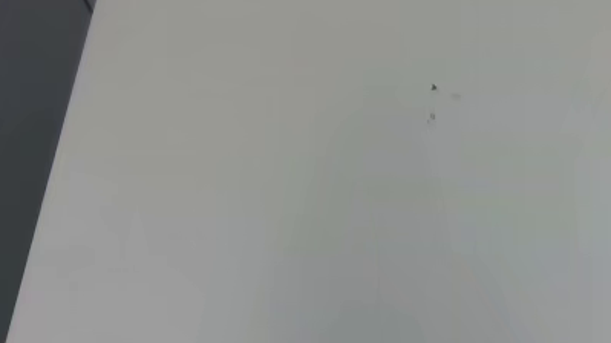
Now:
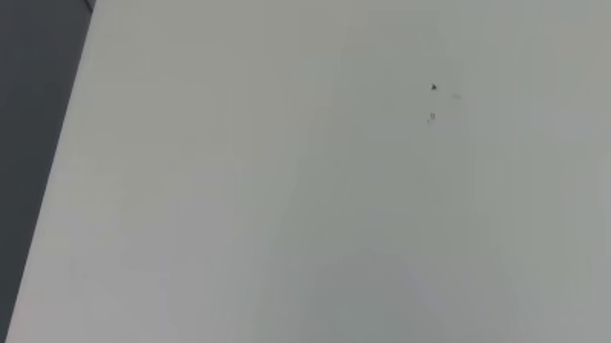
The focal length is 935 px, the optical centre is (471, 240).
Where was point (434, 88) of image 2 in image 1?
[433, 87]
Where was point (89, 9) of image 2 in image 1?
[89, 11]
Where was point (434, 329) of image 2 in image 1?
[433, 330]
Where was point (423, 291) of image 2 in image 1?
[422, 292]
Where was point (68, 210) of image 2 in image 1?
[67, 210]
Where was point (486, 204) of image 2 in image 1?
[485, 204]
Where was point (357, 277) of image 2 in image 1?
[357, 278]
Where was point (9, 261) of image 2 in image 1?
[10, 261]
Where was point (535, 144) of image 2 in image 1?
[535, 145]
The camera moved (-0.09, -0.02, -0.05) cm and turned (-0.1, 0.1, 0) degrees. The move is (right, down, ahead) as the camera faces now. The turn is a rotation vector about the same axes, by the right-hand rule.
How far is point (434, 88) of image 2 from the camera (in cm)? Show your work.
Same point in image 1: (433, 87)
Lens distortion: small
Corrected for the turn = (433, 87) rotated by (0.1, -0.1, 0) degrees = (431, 85)
Shift in x = 431 − 434 = -3 px, too small to triangulate
Depth by eye ≈ 56.8 cm
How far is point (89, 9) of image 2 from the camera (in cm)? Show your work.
Same point in image 1: (89, 11)
Lens distortion: small
Corrected for the turn = (89, 11) rotated by (0.1, -0.1, 0) degrees = (87, 9)
Shift in x = 87 − 89 = -2 px, too small to triangulate
Depth by eye ≈ 111.5 cm
